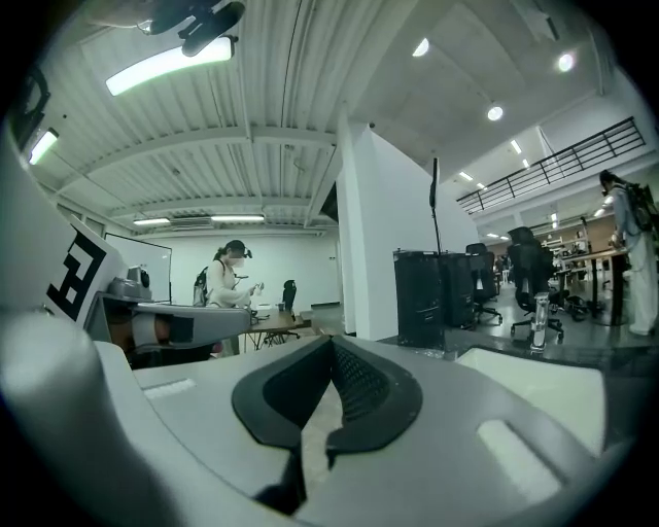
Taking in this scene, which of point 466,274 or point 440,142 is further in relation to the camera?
point 440,142

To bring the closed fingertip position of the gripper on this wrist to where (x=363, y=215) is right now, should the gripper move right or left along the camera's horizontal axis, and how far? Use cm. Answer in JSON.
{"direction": "right", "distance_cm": 22.6}

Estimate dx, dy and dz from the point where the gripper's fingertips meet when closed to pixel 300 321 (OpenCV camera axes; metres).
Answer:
(-0.743, 1.409, 3.362)

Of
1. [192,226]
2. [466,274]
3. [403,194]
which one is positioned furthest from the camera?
[192,226]

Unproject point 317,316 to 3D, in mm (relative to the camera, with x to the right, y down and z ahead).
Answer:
(-338, 1338, 3512)

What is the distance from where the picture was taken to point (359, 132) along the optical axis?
117.1cm

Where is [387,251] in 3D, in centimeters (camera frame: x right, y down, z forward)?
(38.8, -5.5, 104.7)

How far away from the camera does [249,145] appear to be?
4.563 ft

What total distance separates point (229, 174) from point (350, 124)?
208.4cm

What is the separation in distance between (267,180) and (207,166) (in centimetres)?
100.6

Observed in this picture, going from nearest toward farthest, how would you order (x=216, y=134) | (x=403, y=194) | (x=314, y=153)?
(x=216, y=134) → (x=314, y=153) → (x=403, y=194)

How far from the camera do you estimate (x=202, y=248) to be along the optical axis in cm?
344.0

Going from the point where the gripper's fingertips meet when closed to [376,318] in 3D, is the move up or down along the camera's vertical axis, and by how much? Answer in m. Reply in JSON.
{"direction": "down", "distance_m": 0.331}

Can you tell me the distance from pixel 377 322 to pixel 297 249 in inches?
145.32

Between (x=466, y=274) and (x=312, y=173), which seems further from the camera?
(x=312, y=173)

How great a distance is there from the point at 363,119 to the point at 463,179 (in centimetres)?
821.1

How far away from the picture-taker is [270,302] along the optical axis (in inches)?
153.94

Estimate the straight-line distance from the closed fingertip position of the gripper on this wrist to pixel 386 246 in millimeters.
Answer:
1032

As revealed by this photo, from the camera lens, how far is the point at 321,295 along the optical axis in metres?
4.40

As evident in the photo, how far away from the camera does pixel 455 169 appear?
4885 millimetres

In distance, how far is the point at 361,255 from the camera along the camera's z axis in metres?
1.03

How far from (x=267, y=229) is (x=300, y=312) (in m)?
2.48

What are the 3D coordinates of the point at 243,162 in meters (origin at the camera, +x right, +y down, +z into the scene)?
(-1.312, -1.447, 1.900)

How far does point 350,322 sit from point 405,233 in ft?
4.85

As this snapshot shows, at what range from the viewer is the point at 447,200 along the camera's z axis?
2828mm

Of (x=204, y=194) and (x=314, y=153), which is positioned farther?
(x=204, y=194)

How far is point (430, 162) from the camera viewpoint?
5.12 metres
